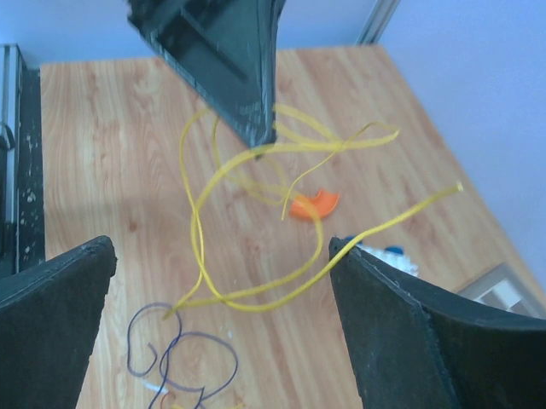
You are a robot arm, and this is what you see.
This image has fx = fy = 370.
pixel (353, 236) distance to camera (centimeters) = 54.6
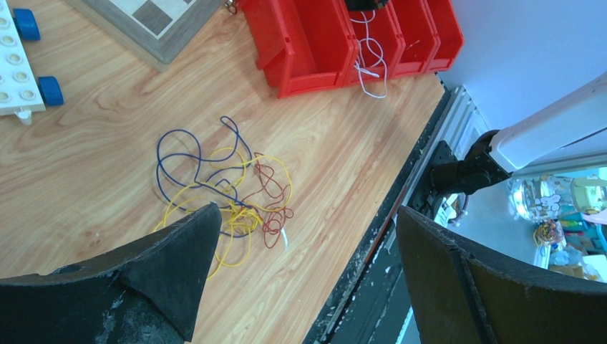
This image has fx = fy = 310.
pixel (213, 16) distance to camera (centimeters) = 41.0
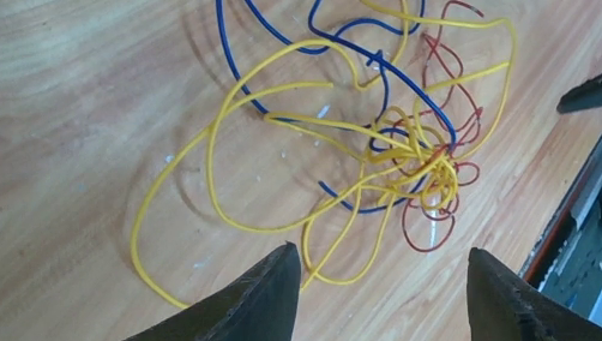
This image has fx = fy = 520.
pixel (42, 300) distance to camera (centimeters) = 16.2
